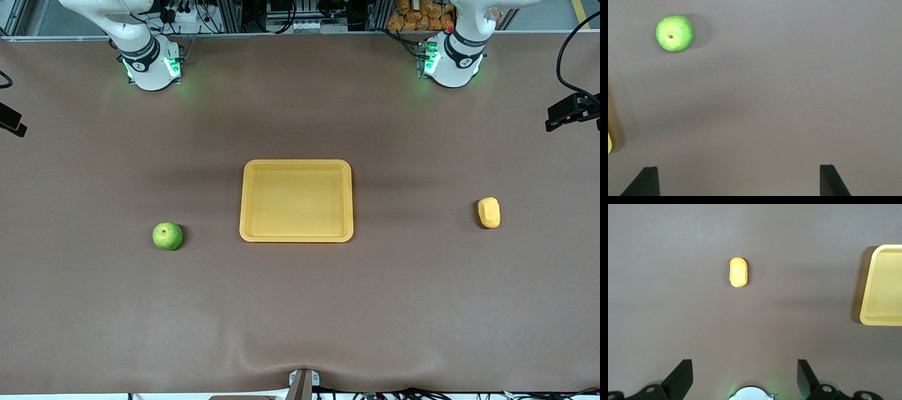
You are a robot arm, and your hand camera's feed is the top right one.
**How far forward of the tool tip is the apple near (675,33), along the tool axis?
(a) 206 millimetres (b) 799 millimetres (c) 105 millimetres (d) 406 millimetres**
(d) 406 millimetres

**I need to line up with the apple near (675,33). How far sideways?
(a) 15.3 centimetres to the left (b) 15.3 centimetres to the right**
(a) 15.3 centimetres to the left

